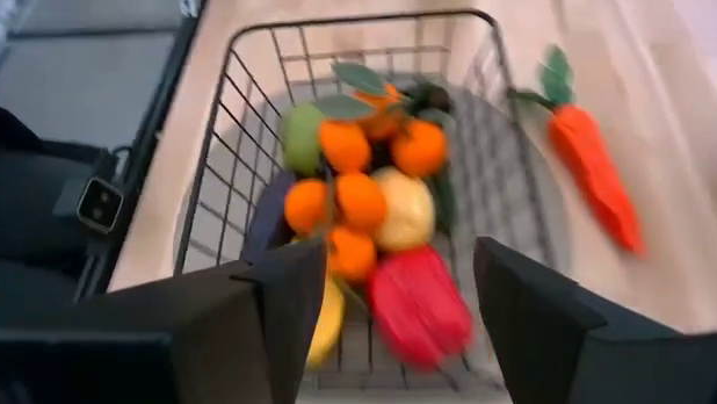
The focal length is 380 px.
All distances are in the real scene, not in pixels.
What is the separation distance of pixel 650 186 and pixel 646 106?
102mm

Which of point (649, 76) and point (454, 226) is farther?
point (649, 76)

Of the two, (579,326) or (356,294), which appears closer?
(579,326)

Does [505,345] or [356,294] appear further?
[356,294]

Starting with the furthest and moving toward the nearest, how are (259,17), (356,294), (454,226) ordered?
(259,17), (454,226), (356,294)

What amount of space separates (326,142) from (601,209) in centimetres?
25.4

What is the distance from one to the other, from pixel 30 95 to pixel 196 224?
181.4 cm

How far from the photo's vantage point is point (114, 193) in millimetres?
385

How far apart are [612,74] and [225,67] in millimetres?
418

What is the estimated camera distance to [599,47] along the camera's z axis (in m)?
0.45

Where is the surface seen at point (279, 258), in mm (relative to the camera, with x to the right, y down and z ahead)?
(-19, 13, 90)

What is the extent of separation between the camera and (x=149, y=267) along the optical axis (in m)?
0.36

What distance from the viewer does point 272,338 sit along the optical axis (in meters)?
0.07

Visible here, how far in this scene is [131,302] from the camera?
0.05m

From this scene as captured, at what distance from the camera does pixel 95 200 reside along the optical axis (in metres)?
0.36

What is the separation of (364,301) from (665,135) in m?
0.36

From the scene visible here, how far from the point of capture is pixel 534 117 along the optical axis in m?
0.41

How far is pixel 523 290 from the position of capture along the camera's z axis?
0.08 m

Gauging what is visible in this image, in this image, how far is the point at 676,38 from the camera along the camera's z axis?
44.5 cm

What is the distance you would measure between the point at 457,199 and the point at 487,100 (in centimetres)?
13.4

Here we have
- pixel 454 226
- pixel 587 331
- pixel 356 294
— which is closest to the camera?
pixel 587 331

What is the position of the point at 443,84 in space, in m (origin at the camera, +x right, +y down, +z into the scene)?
(0.099, -0.137, 0.442)

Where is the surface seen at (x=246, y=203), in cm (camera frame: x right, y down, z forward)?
(-11.4, 0.2, 38.7)
